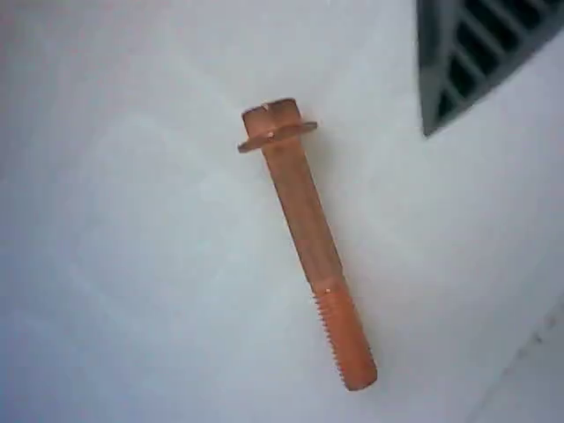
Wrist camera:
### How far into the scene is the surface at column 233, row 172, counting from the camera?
approximately 20.7 centimetres

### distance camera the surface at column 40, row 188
approximately 18.3 centimetres

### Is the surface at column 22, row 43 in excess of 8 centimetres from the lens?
yes

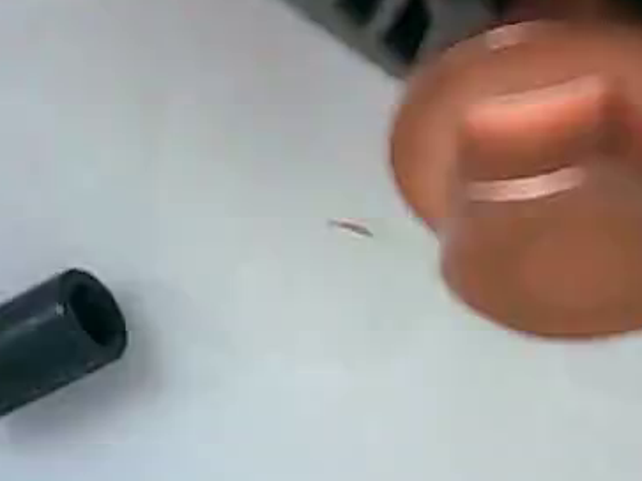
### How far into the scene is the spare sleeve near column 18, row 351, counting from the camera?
approximately 23.3 centimetres

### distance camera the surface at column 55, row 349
approximately 23.4 centimetres

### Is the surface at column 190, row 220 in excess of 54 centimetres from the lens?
no

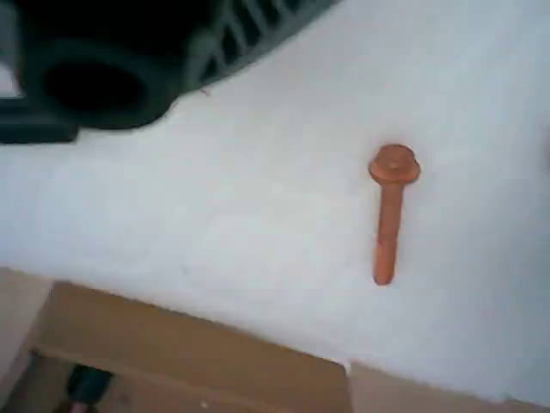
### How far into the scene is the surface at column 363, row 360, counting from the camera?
approximately 26.2 centimetres

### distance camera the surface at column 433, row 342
approximately 26.2 centimetres

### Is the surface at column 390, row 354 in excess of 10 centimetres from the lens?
yes

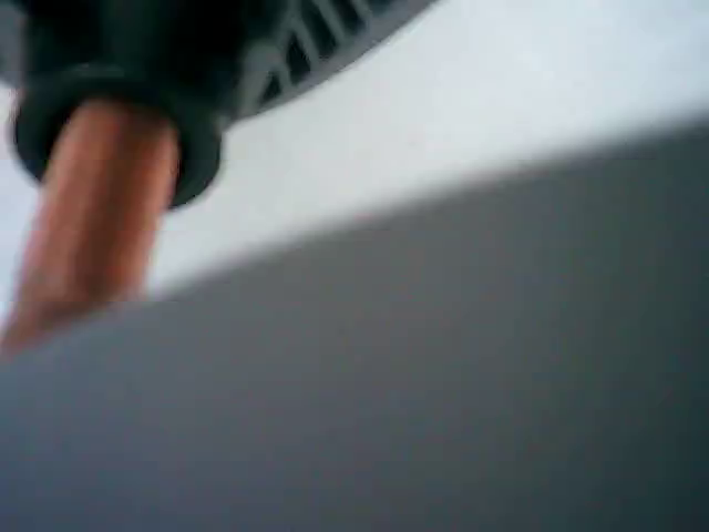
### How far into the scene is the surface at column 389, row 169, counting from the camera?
approximately 31.9 centimetres

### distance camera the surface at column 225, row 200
approximately 31.7 centimetres

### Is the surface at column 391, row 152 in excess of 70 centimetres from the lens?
no

